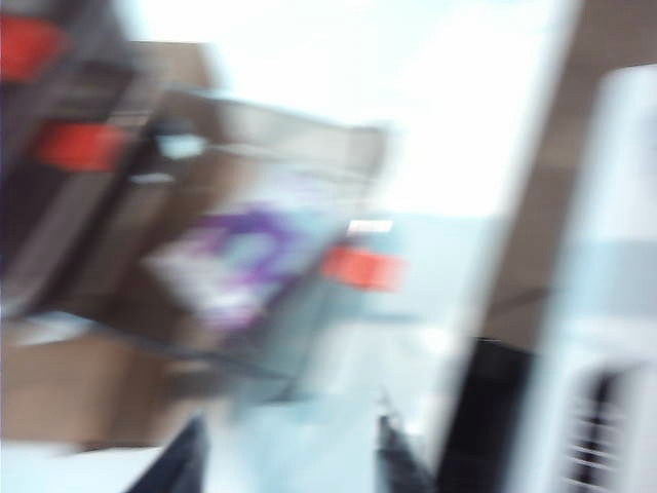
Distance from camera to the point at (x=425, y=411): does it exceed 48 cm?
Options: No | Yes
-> No
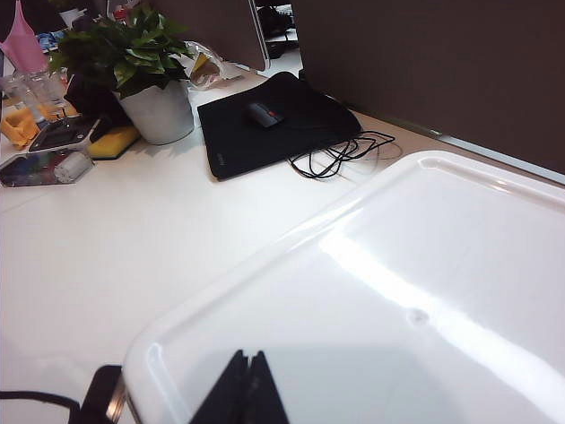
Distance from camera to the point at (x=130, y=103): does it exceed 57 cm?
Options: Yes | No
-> Yes
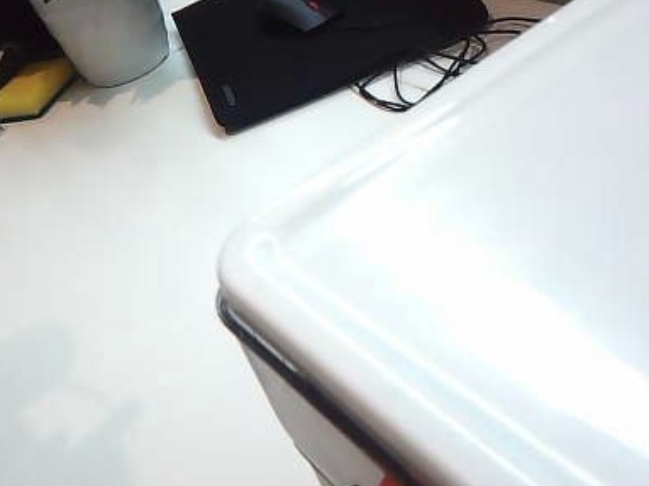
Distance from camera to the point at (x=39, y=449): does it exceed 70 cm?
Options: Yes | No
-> No
